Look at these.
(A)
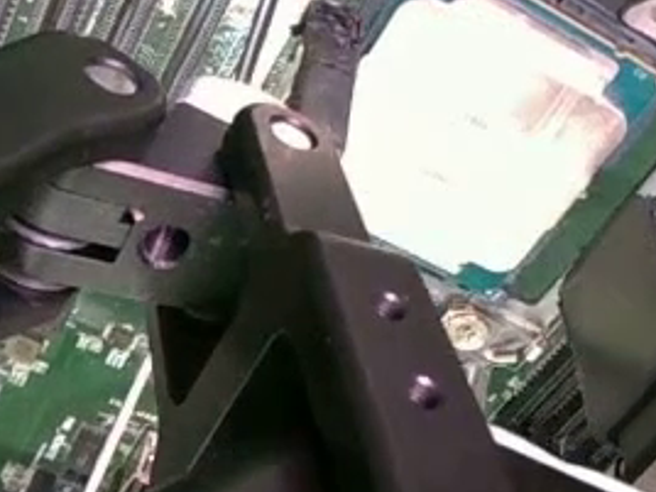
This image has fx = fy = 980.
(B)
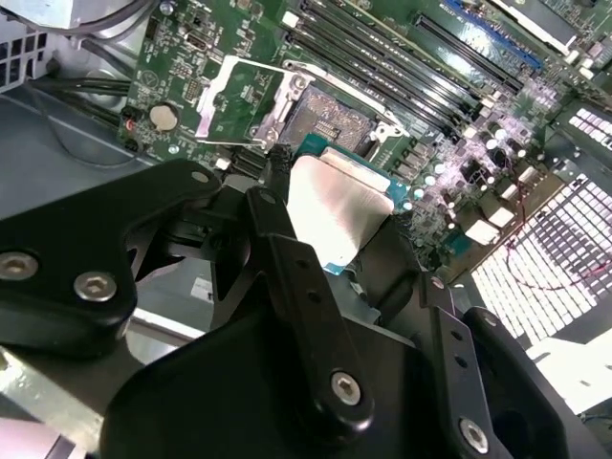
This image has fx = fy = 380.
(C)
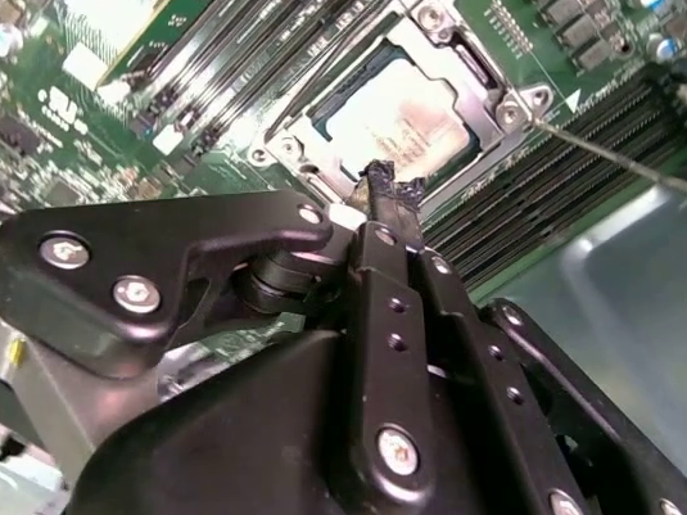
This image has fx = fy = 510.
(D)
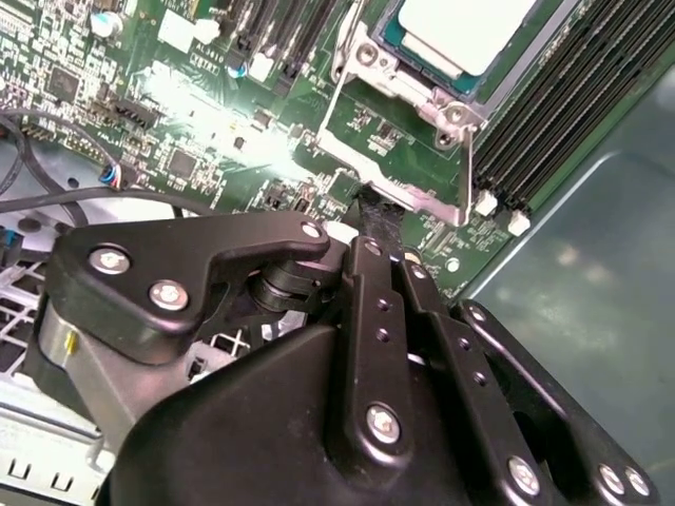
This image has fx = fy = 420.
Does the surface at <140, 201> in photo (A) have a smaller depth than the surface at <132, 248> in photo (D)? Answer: no
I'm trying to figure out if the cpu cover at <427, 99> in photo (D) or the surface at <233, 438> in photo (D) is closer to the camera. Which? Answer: the surface at <233, 438> in photo (D)
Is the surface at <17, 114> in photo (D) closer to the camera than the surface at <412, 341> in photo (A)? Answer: no
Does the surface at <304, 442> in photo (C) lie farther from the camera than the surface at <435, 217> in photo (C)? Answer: no
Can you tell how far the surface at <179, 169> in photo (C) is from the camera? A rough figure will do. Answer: 20 centimetres
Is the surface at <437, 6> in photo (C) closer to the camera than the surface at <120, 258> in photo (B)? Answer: no
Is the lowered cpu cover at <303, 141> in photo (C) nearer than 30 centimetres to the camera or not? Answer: yes
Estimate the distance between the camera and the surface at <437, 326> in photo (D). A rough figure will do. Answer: 10 centimetres
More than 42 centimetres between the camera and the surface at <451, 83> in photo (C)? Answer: no
